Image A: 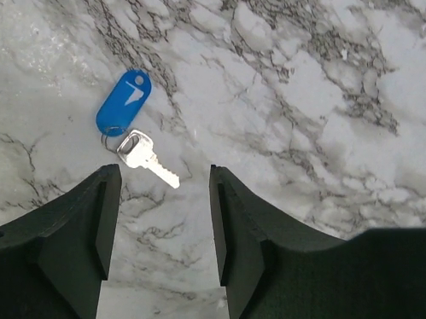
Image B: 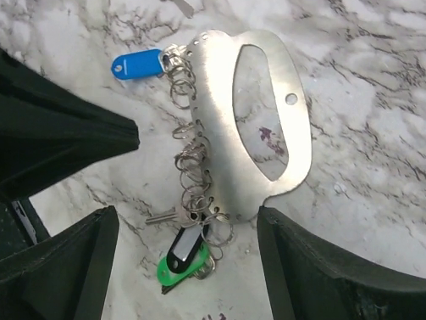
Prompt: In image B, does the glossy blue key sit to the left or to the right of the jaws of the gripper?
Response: left

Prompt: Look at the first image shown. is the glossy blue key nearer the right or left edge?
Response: left

